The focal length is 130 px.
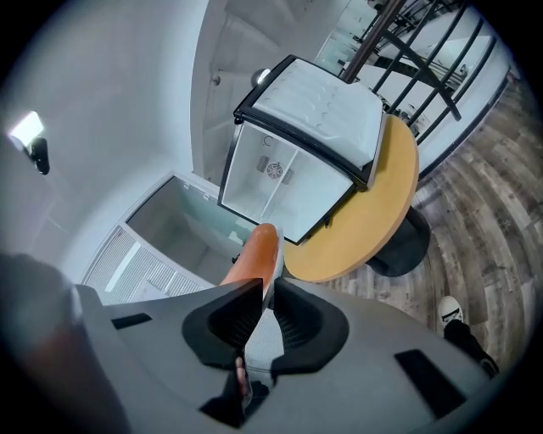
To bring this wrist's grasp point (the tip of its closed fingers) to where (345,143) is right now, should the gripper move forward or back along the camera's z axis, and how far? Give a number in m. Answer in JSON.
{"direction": "forward", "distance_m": 0.197}

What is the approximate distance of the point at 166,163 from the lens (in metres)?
1.55

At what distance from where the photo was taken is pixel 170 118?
3.577 ft

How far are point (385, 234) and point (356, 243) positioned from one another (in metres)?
0.09

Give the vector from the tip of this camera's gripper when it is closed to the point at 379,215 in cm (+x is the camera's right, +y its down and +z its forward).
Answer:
(29.8, -5.0, 17.2)

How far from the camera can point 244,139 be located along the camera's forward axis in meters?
0.43

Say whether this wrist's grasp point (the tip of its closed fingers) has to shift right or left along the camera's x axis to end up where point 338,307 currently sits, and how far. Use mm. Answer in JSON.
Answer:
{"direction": "right", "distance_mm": 46}

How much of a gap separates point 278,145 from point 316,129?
0.28m

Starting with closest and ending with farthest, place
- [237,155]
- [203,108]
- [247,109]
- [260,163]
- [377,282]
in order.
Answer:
1. [247,109]
2. [237,155]
3. [260,163]
4. [377,282]
5. [203,108]

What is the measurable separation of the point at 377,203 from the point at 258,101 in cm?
45.7

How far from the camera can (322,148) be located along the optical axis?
32.2 centimetres

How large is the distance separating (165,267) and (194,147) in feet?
4.66

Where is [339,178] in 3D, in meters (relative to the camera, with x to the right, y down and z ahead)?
(0.256, -0.132, 0.425)

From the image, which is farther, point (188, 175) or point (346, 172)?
point (188, 175)

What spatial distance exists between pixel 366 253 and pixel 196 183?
6.109ft

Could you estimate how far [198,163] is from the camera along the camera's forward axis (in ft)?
5.29

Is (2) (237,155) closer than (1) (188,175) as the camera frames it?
Yes

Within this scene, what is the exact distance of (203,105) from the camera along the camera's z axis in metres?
1.07

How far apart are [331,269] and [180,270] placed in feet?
4.16

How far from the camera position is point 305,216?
24.70 inches

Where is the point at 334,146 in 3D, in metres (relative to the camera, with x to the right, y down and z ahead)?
(0.185, -0.196, 0.318)

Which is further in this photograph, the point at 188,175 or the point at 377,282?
the point at 188,175

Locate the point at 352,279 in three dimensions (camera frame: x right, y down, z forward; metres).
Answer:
(0.742, 0.581, 0.960)

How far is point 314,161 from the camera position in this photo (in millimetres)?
563

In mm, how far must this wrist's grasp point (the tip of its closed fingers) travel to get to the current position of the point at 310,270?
432

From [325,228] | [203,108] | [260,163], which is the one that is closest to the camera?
[325,228]

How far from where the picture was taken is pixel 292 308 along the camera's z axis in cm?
8.1
